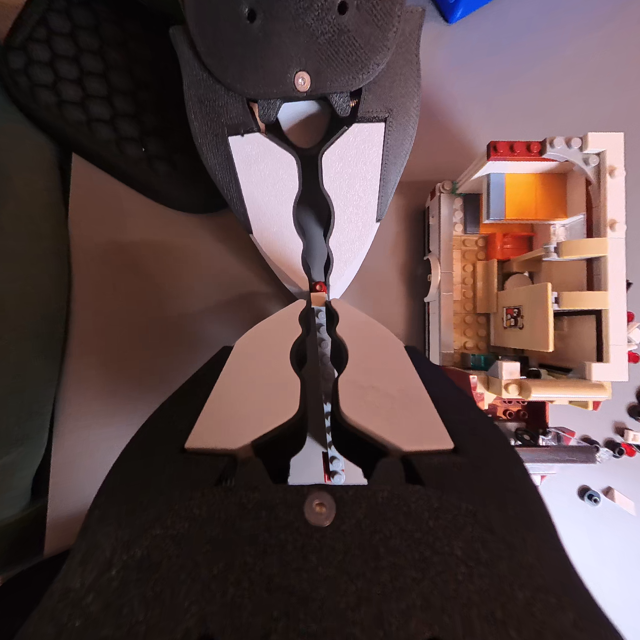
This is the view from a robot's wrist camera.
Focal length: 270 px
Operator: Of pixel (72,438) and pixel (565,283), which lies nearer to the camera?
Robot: pixel (565,283)
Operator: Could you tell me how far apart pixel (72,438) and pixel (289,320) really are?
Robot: 192mm
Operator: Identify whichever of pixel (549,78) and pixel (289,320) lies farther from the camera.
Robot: pixel (549,78)
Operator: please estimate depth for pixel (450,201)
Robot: 163mm
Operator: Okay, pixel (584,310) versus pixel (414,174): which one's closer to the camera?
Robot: pixel (584,310)
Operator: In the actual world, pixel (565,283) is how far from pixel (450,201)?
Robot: 76mm
